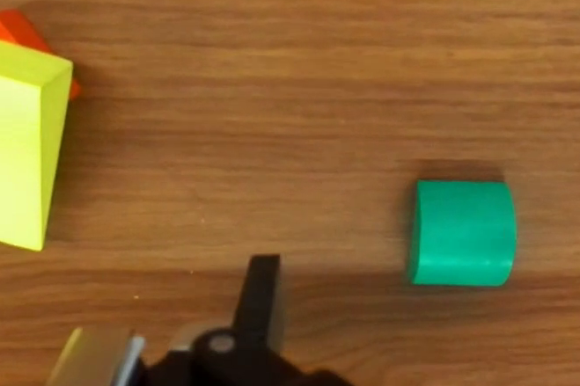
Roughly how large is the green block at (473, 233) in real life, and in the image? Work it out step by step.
True span ≈ 3.0 cm
Opposite edges: (413, 232), (516, 235)
Apparent span = √((516 - 413)² + (235 - 232)²) = 103 px
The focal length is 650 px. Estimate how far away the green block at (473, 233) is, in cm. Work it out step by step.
Distance from the camera = focal length · true span / apparent span = 650 · 3.0 / 103 = 18.9 cm
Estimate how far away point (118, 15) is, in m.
0.186
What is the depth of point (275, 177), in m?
0.207
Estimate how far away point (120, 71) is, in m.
0.193
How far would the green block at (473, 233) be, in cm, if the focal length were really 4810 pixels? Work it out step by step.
Distance from the camera = focal length · true span / apparent span = 4810 · 3.0 / 103 = 140.1 cm
